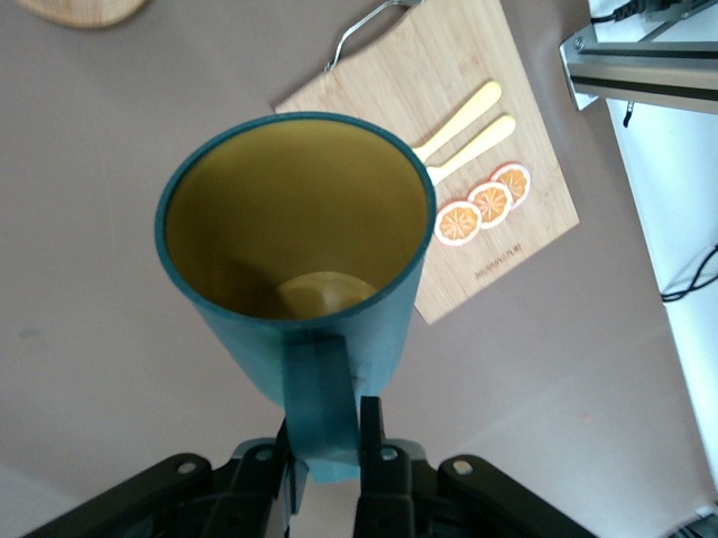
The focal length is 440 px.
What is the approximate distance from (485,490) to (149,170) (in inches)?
16.89

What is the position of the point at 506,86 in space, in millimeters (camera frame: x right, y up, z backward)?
(152, 197, -455)

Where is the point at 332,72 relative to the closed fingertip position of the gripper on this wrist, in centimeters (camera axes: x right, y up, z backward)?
(-1.8, 25.3, -24.4)

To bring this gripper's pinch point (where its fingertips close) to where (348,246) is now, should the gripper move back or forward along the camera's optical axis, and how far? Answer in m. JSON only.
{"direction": "forward", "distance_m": 0.047}

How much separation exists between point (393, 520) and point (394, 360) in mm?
92

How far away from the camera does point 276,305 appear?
8.58 inches

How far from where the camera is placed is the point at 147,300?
485mm

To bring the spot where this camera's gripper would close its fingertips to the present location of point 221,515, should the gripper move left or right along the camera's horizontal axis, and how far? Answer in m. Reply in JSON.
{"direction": "left", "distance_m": 0.018}

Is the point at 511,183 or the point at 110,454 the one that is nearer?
the point at 511,183

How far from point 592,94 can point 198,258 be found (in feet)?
1.537

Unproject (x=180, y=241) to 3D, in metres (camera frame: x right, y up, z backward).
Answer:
(-0.061, 0.011, -0.145)

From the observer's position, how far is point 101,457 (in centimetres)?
56.7

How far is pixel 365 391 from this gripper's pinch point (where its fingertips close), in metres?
0.021

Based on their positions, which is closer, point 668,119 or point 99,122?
point 99,122

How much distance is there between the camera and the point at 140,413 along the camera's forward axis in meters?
0.551

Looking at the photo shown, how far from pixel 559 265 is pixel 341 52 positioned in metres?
0.408

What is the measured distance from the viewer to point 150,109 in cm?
40.0

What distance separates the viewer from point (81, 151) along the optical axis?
402mm

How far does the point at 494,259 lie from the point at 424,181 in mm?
440

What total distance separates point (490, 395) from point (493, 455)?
0.511 feet

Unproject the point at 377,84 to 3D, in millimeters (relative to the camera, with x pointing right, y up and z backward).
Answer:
(15, 185, -423)

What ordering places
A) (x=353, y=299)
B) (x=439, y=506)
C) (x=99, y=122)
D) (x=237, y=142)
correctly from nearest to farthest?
(x=439, y=506), (x=237, y=142), (x=353, y=299), (x=99, y=122)

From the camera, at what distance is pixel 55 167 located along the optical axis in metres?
0.403

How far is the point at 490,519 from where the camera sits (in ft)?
0.310

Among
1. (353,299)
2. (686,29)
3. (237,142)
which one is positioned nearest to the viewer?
(237,142)

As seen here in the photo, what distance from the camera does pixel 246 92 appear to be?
41.3 cm

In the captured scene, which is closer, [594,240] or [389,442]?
[389,442]
